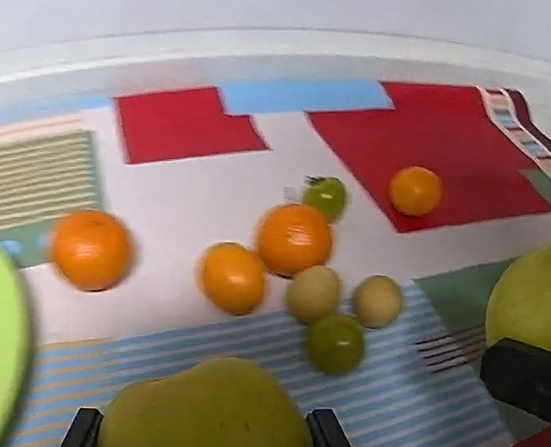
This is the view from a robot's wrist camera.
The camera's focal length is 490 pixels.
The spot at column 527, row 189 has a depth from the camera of 0.385 m.
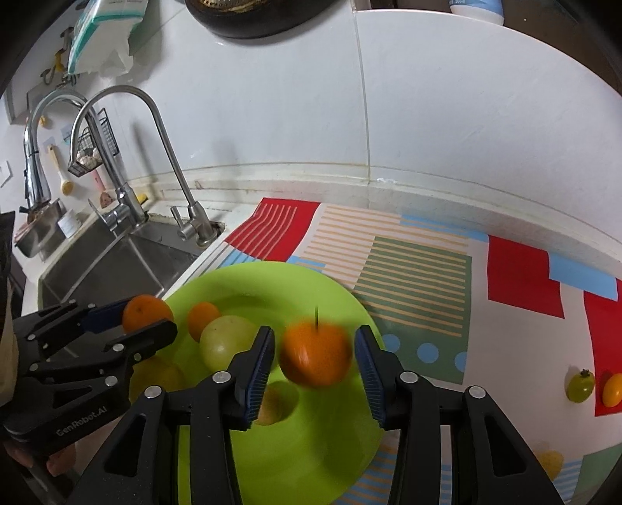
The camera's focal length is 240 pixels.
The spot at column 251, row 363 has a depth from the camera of 0.083 m.
